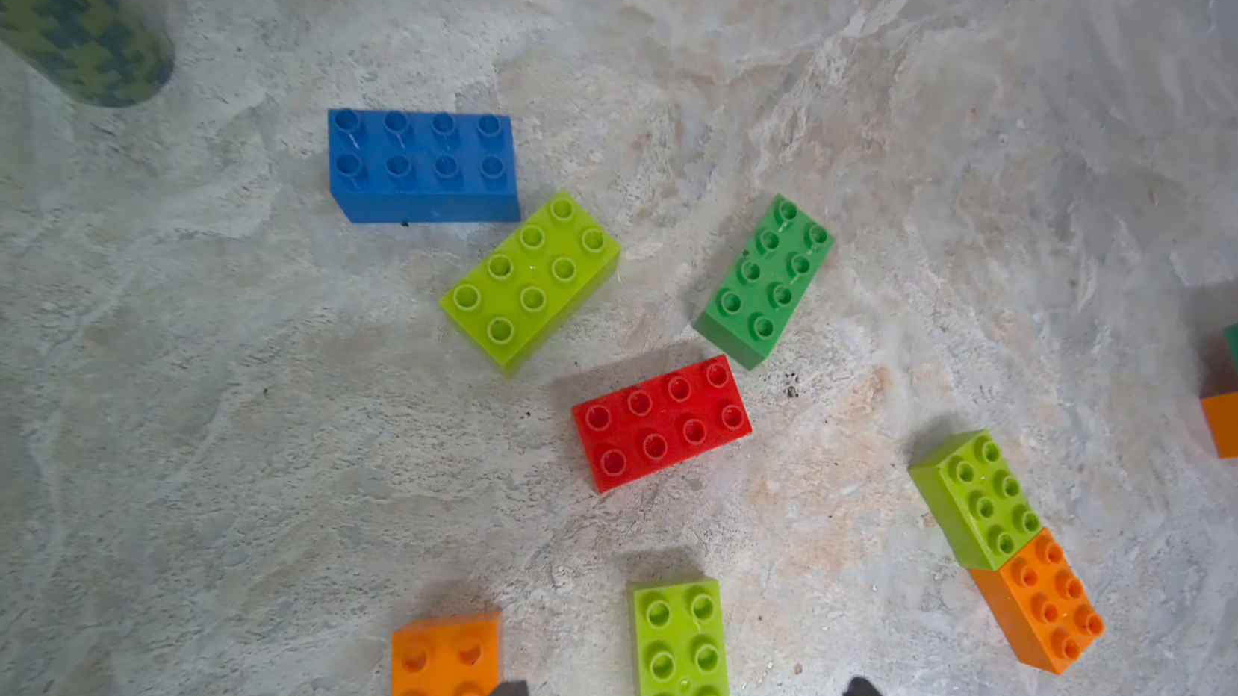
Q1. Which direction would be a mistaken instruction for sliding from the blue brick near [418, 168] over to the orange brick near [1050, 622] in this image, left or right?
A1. left

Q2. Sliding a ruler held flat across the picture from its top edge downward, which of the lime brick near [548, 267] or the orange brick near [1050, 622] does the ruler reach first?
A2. the lime brick

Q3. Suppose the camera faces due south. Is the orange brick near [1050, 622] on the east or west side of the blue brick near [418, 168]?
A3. west

